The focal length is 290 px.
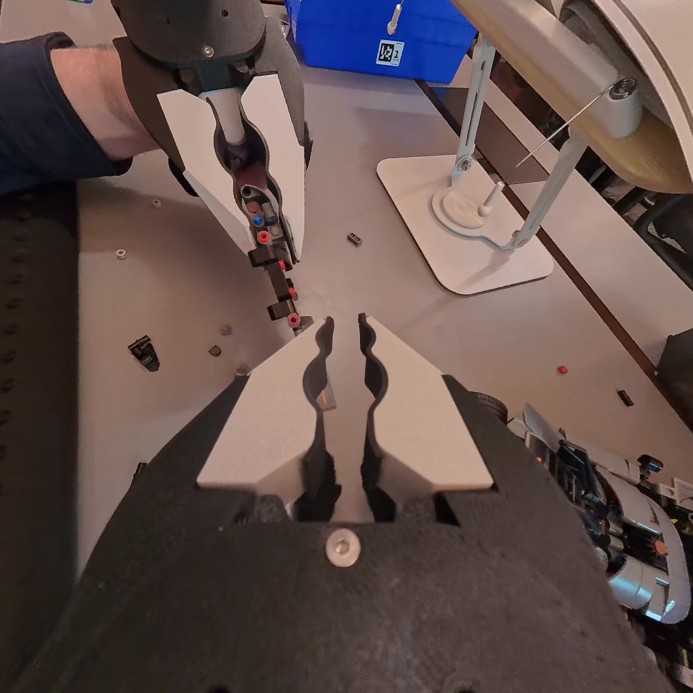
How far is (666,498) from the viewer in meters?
0.202

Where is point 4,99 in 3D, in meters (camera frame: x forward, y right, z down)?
(0.207, -0.243, -0.176)

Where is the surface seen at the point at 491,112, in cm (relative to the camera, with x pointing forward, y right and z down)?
(51.3, 25.6, -41.3)

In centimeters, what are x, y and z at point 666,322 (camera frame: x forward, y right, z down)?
(35.3, 38.8, -3.0)

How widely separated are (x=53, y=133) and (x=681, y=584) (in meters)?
0.510

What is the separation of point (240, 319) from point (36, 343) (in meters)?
0.135

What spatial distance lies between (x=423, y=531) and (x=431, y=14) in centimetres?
65.8

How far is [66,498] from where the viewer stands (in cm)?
17.8

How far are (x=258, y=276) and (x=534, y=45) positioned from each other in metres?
0.271

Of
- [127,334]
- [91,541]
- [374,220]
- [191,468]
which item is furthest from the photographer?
[374,220]

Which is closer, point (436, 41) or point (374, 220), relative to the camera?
point (374, 220)

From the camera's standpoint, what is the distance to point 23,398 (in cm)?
18.5

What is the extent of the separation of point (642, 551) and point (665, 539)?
22 mm

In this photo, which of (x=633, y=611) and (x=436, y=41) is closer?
(x=633, y=611)

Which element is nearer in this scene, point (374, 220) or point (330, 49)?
point (374, 220)

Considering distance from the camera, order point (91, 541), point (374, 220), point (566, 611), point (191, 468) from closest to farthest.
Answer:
point (566, 611), point (191, 468), point (91, 541), point (374, 220)

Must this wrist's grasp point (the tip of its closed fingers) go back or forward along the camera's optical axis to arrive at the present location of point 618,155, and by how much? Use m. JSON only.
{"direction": "forward", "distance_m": 0.029}

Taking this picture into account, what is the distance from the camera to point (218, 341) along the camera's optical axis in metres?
0.247

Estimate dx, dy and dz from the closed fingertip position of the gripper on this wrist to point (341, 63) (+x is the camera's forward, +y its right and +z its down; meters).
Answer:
(0.321, -0.008, -0.445)

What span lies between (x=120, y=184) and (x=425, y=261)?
1.089 feet

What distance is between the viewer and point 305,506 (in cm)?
20.3

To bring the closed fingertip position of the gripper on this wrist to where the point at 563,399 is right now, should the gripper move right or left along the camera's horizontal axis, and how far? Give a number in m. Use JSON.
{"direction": "right", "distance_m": 0.208}

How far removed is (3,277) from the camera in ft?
0.712

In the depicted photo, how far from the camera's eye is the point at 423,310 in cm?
29.9

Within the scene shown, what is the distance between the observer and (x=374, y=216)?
1.139 feet

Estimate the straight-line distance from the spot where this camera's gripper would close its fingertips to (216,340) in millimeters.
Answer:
147

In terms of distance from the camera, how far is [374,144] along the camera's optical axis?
0.410m
